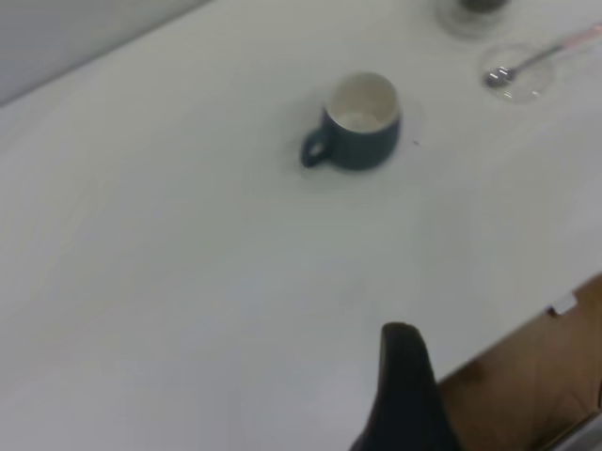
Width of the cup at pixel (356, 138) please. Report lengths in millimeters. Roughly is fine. 87 mm
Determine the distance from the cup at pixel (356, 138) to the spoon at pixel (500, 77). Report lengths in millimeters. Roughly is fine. 240 mm
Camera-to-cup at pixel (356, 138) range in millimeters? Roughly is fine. 605 mm
